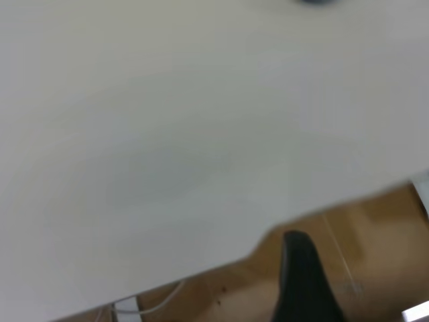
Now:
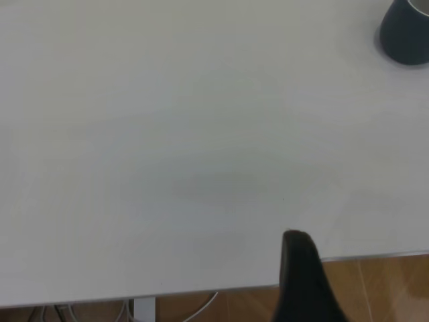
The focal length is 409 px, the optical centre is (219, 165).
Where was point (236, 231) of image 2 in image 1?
[191, 215]
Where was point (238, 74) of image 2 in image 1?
[160, 49]
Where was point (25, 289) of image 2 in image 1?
out of view
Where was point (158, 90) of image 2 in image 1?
[77, 84]
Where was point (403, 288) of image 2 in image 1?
[363, 217]
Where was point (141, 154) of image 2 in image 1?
[74, 157]
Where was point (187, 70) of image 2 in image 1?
[104, 56]
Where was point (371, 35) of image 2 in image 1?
out of view
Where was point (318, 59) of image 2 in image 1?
[238, 19]
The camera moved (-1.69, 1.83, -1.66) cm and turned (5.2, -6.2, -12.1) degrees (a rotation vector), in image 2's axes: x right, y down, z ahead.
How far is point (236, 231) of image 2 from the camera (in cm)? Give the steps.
In image 1: (191, 215)
Lens distortion: small
Corrected for the turn = (191, 215) rotated by (-5.2, 6.2, 12.1) degrees = (221, 250)
Parallax in y = 250 − 231 = 19 px
Pixels from centre = 250 − 165 = 85 px
Depth = (focal length × move down − pixels from centre × move ahead) / parallax = (409 × 1.83 − 85 × (-1.66)) / 19 = (748.47 − (-141.1)) / 19 = 889.57 / 19 = 46.8 cm
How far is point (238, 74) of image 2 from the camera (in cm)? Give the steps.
In image 1: (160, 49)
Lens distortion: small
Corrected for the turn = (160, 49) rotated by (-5.2, 6.2, 12.1) degrees = (226, 84)
Parallax in x = 226 − 238 = -12 px
Pixels from centre = 226 − 219 = 7 px
Depth = (focal length × move right − pixels from centre × move ahead) / parallax = (409 × (-1.69) − 7 × (-1.66)) / (-12) = (-691.21 − (-11.62)) / (-12) = -679.59 / (-12) = 56.6 cm
